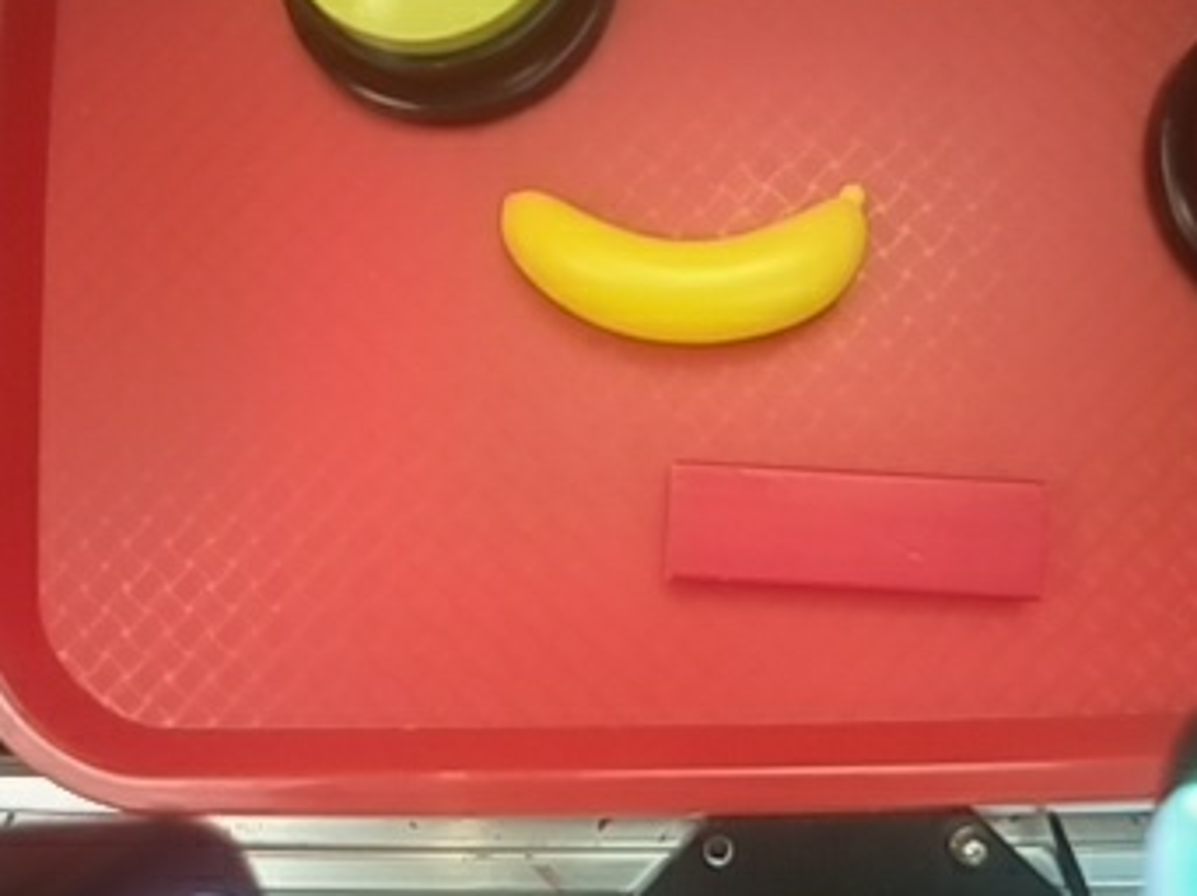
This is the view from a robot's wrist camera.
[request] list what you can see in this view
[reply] I can see a red tray holding a yellow banana, a flat red block, a yellow-green domed object on a black base and part of another black rounded object, with a black bracket with screws and metal rails below.
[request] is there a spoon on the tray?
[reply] No, there's no spoon on the tray.
[request] What's the minimum gripper opening that fits around the small flat red block at x=855, y=537?
[reply] 28 mm.
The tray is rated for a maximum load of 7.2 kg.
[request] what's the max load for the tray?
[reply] 7.2 kg
[request] How long is it, the small flat red block at x=855, y=537?
[reply] 94 mm.
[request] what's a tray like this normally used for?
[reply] It's normally used for carrying or holding items such as food and dishes.
[request] What's the range from the camera to the small flat red block at x=855, y=537?
[reply] 284 mm.
